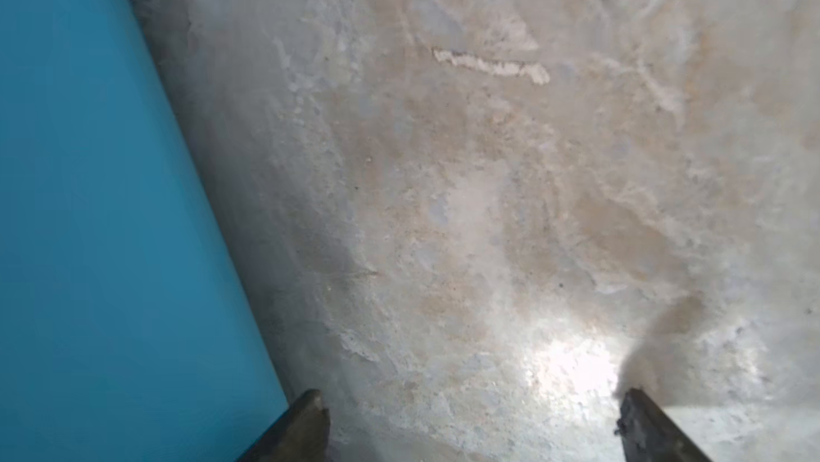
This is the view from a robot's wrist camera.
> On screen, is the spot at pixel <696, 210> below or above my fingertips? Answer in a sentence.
In the photo, the spot at pixel <696, 210> is above the fingertips.
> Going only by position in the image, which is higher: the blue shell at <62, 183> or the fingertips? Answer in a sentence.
In the image, the blue shell at <62, 183> appears higher than the fingertips.
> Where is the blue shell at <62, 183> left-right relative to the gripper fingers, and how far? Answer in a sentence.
Lining my fingers up with the blue shell at <62, 183> takes a sideways move of 8.4 cm to the left.
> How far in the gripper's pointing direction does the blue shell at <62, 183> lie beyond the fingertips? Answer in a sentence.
The axial distance from the jaws to the blue shell at <62, 183> is 1.1 cm.
